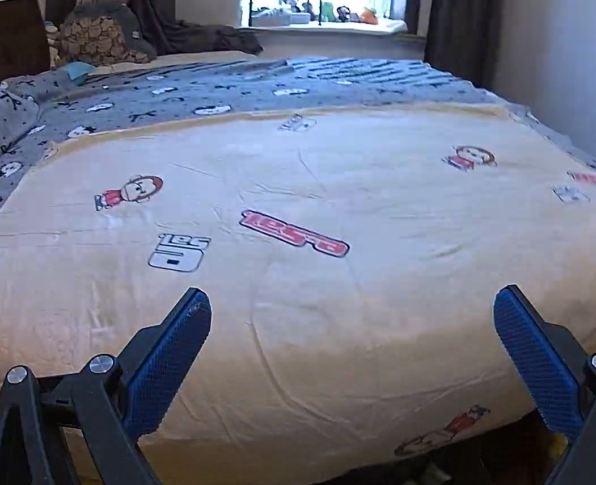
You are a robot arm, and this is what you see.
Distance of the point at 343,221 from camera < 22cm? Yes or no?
no
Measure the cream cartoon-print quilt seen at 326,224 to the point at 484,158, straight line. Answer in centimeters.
36.4
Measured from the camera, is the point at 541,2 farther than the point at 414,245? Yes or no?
yes
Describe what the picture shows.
A two-fingered gripper with blue pads faces a bed covered by a cream cartoon-print cover and grey-blue printed bedding, with a bright window and dark curtains behind it.
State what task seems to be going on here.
The gripper seems to be facing a bed to arrange or fold the bedding on it.
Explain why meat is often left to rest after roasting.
Resting lets the juices settle back through the meat, so less runs out when it is carved.
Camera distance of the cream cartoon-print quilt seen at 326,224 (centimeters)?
42.6
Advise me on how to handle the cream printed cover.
Pinch it gently by an edge or corner and move it slowly so that it doesn't bunch up or snag.
